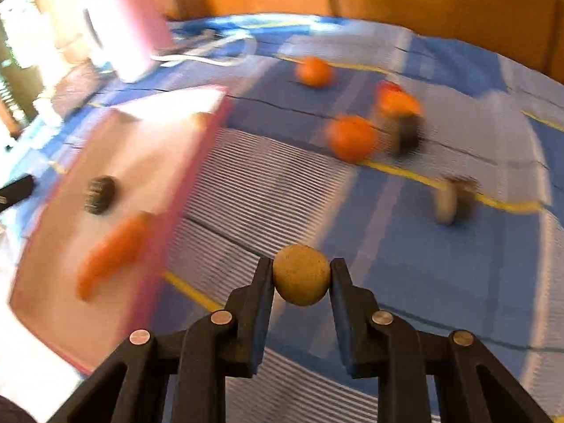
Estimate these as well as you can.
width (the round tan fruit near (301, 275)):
22 millimeters.
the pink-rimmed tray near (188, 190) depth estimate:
211 millimeters.
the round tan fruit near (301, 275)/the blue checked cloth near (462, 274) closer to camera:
The round tan fruit.
